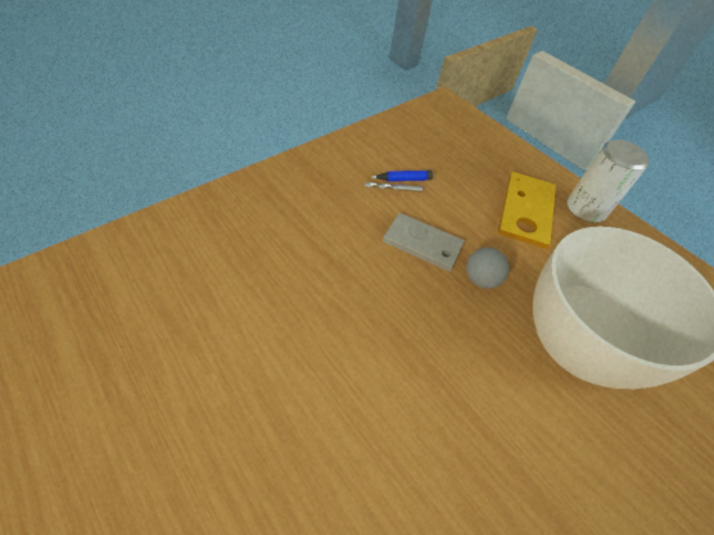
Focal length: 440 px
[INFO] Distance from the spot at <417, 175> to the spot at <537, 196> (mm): 201
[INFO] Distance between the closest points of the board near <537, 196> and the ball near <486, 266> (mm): 72
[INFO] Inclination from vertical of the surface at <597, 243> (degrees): 3
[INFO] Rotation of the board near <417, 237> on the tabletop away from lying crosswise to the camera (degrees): 27
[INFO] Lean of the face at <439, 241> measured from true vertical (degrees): 90
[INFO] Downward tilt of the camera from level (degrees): 54
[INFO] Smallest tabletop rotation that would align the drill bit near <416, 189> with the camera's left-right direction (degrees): 2
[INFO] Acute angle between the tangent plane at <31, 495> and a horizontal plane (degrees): 0
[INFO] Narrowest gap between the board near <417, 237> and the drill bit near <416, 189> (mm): 59
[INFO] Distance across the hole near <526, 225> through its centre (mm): 33
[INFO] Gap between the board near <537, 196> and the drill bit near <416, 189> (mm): 133
